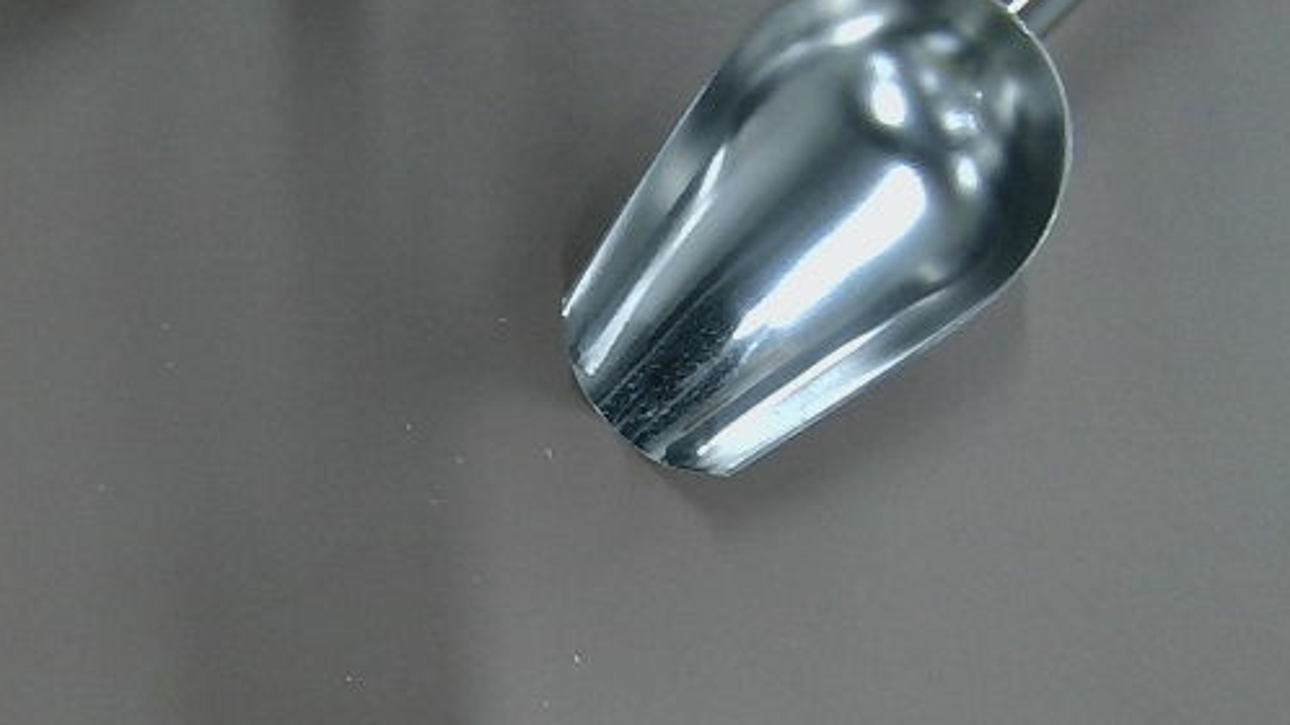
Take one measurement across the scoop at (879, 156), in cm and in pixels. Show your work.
True size ≈ 9.7 cm
Endpoints: (738, 43), (1019, 268)
Size in pixels = √((1019 - 738)² + (268 - 43)²) = 360 px
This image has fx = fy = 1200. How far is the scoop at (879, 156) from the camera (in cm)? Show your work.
Depth = focal length × true size / size in pixels = 1200 × 9.7 / 360 = 32.3 cm
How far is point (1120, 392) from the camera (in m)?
0.346
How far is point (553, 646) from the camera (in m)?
0.361
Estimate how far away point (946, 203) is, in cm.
32.7
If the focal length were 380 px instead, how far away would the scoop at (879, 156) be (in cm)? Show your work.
Depth = focal length × true size / size in pixels = 380 × 9.7 / 360 = 10.2 cm
